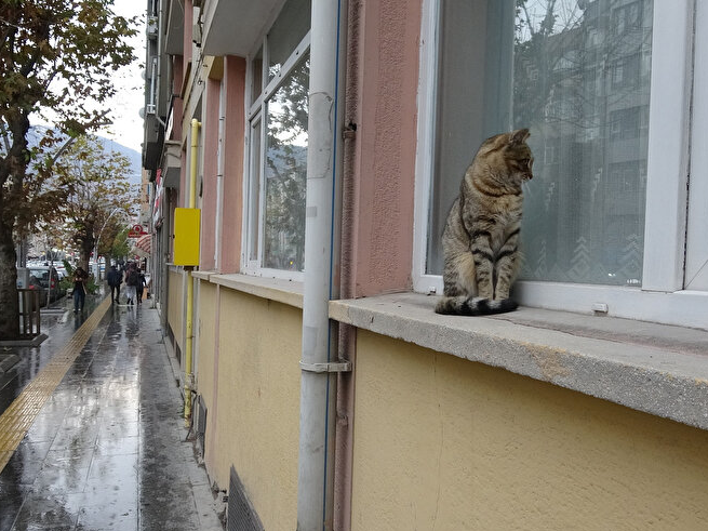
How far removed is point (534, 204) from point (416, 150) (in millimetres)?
700

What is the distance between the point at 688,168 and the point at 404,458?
124 centimetres

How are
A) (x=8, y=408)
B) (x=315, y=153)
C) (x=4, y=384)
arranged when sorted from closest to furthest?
(x=315, y=153)
(x=8, y=408)
(x=4, y=384)

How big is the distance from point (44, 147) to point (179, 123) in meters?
3.41

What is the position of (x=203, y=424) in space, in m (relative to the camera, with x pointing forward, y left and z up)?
(6.88, 1.60, -1.70)

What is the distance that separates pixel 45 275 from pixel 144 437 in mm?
25029

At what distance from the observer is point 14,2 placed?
10.1 meters

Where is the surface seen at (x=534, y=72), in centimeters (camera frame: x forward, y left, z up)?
(221, -63, 67)

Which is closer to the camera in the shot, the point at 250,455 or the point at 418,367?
the point at 418,367

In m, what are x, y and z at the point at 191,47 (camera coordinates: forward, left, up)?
(10.77, 2.71, 3.65)

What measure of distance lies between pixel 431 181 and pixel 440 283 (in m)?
0.45

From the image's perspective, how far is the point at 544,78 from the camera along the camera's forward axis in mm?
2149

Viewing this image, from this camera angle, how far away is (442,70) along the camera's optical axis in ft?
8.76

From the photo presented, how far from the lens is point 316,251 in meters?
2.64

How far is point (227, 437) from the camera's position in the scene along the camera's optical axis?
17.6 feet

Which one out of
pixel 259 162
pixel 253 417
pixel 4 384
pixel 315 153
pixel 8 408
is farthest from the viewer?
pixel 4 384

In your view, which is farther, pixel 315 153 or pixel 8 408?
pixel 8 408

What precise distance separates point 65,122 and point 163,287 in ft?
17.9

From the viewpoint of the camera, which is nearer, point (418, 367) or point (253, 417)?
point (418, 367)

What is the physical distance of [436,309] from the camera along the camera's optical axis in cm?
203

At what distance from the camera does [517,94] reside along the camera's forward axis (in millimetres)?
2322

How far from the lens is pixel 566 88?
2.02 meters

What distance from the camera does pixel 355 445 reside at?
2558 mm
